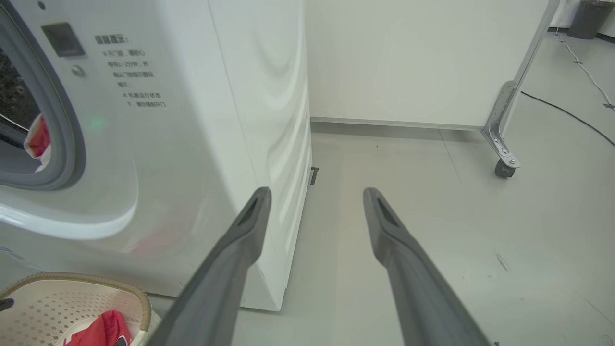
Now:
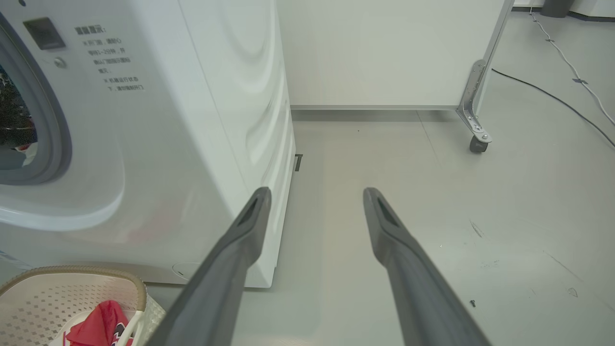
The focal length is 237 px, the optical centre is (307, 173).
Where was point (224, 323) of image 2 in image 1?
on the gripper
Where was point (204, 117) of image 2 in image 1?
[228, 137]
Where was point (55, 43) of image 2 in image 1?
[74, 50]
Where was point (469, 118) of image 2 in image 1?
[495, 140]
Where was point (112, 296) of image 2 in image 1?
[115, 306]
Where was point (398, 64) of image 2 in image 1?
[423, 81]
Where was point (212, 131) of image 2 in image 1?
[234, 152]
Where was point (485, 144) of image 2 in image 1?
[512, 169]
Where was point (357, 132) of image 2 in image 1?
[375, 148]
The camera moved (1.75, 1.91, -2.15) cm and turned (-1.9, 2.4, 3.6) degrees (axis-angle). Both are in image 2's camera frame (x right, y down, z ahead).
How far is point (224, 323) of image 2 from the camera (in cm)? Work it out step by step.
In image 1: it moves with the camera, so can't triangulate
Depth by eye ≈ 5.7 cm
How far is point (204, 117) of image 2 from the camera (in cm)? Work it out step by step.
In image 1: (228, 137)
Lens distortion: small
With the camera's turn undone = (228, 137) rotated by (1.9, -2.4, -3.6) degrees = (214, 134)
Disparity in y = 134 − 117 = 17 px
Pixels from centre = 134 − 173 = -39 px
Depth = (focal length × move down − pixels from centre × move ahead) ÷ disparity = (237 × 1.91 − (-39) × (-2.15)) ÷ 17 = (452.67 − 83.85) ÷ 17 = 368.82 ÷ 17 = 21.7 cm
